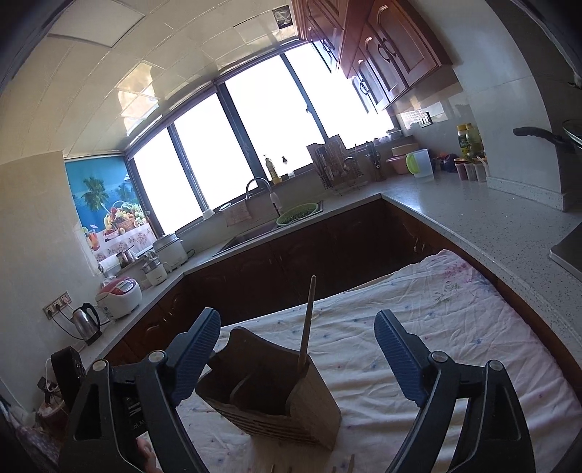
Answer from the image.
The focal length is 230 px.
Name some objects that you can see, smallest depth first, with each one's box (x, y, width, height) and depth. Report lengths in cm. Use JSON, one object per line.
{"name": "knife block", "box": [196, 327, 145, 123], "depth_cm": 22.1}
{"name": "clear plastic pitcher", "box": [406, 149, 28, 33], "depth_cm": 93.7}
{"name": "red and white rice cooker", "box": [95, 278, 47, 41], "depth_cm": 97.1}
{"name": "green colander", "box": [276, 203, 42, 24], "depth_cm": 151.6}

